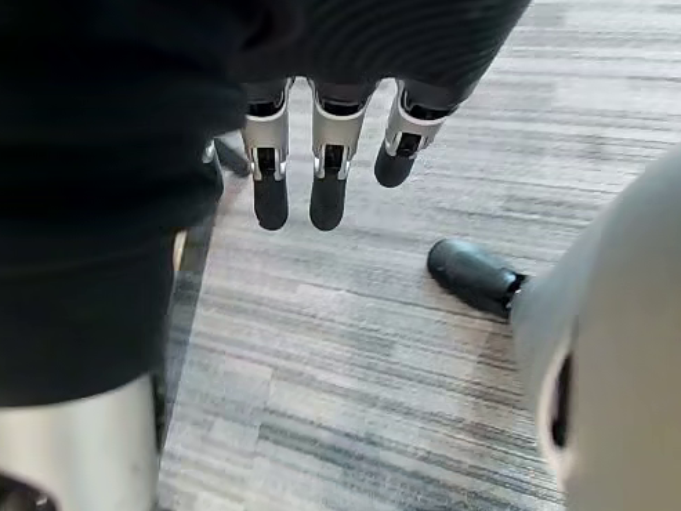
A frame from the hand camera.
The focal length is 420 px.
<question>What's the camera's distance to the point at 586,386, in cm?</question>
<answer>Estimated at 14.0 cm.</answer>
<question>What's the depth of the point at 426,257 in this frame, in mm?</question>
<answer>It's 549 mm away.</answer>
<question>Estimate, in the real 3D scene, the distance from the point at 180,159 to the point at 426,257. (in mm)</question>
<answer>Roughly 516 mm in a straight line.</answer>
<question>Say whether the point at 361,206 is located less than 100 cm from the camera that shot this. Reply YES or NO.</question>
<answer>YES.</answer>
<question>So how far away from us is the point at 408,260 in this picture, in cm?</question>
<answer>Around 55.4 cm.</answer>
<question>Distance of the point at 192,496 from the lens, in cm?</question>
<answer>I'd estimate 58.9 cm.</answer>
